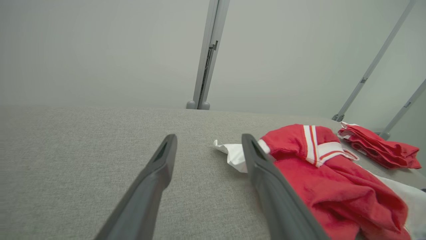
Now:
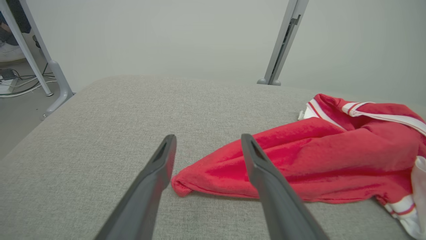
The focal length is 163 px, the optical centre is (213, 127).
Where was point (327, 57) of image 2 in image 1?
[247, 80]
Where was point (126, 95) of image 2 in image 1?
out of view
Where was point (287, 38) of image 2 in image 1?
[208, 62]
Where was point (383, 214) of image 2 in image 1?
out of view
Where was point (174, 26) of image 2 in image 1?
[80, 45]
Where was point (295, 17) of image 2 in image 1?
[213, 43]
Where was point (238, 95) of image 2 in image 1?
[143, 126]
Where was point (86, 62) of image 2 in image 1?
out of view
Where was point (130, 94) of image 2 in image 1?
out of view
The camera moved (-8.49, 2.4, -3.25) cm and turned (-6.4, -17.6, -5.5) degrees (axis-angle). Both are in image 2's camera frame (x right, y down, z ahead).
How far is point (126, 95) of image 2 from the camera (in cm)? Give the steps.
In image 1: out of view, so can't triangulate
Estimated depth ~ 32.0 cm
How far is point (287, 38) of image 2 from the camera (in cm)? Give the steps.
In image 1: (208, 62)
Lens distortion: small
Without the rotation = (208, 62) rotated by (6.4, 17.6, 5.5) degrees = (268, 38)
Parallax in x = 268 - 287 = -19 px
Pixels from centre = 268 - 213 = 55 px
Depth = (focal length * move right - pixels from centre * move ahead) / parallax = (163 * (-8.49) - 55 * (-3.25)) / (-19) = (-1383.87 - (-178.75)) / (-19) = -1205.12 / (-19) = 63.4 cm
